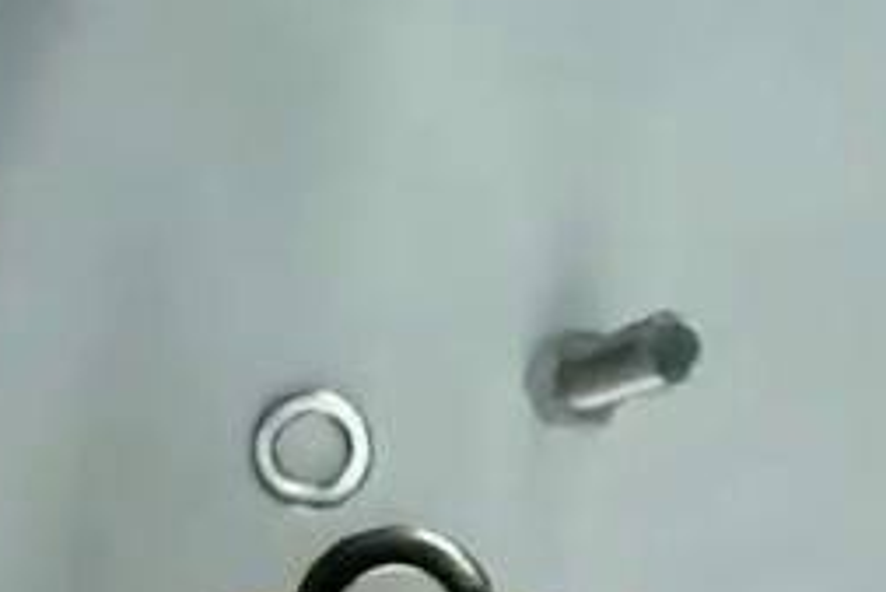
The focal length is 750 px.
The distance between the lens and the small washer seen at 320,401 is 0.220 m.
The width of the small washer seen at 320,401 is 0.034 m.
